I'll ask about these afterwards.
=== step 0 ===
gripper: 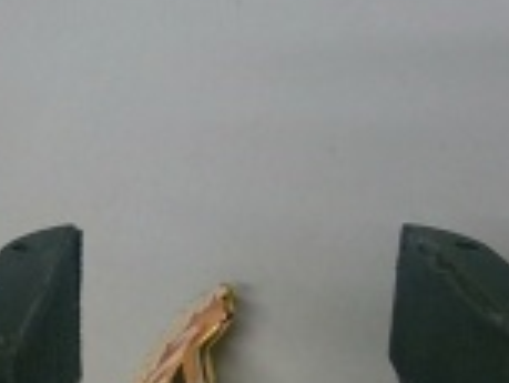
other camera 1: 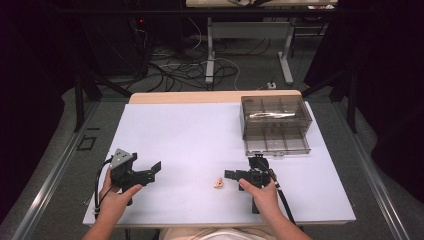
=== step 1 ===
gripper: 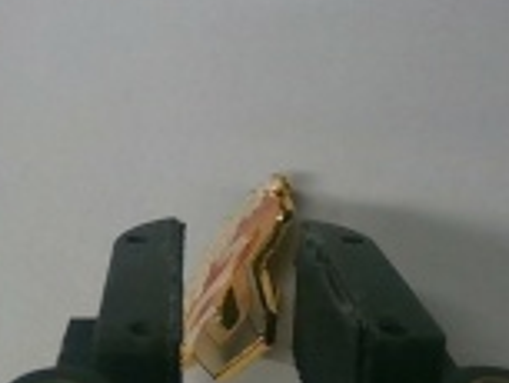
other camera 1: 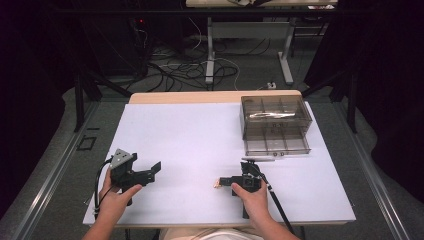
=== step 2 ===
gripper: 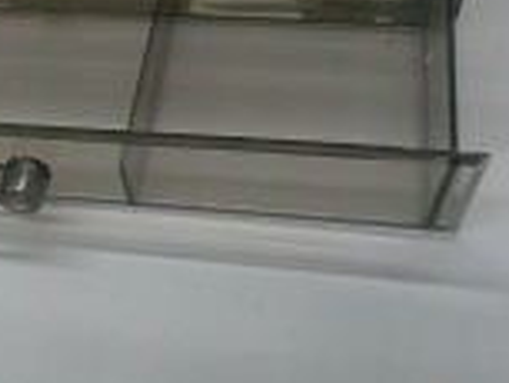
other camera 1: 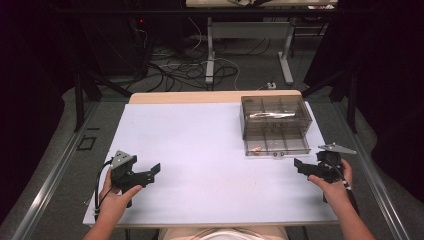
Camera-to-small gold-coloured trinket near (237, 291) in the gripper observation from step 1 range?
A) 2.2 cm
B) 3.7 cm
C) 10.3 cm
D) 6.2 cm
C)
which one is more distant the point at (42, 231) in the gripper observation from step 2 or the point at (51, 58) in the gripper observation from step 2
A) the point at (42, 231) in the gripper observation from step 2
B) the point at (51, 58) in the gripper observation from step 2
B)
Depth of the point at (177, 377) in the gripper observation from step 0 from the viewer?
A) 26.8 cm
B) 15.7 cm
B)
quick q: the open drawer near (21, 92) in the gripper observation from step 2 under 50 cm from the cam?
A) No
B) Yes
B)
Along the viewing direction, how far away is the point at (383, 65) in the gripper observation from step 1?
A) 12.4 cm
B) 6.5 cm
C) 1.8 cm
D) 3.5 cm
A)
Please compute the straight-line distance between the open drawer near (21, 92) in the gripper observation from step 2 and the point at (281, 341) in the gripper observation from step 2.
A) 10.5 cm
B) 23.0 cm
A)
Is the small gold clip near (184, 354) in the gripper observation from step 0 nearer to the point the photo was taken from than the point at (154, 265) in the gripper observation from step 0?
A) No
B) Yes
B)
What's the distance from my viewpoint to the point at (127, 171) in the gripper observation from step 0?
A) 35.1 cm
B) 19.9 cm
B)
